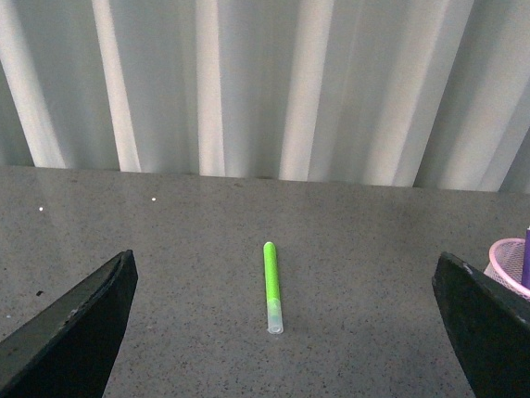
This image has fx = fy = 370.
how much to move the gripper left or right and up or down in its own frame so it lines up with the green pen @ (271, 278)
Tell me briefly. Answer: Move the gripper 0.020 m right and 0.247 m down.
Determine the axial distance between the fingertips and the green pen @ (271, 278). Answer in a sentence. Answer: Ignoring sideways offset, the green pen @ (271, 278) is ahead of the fingertips along the gripper's axis by 0.255 m.
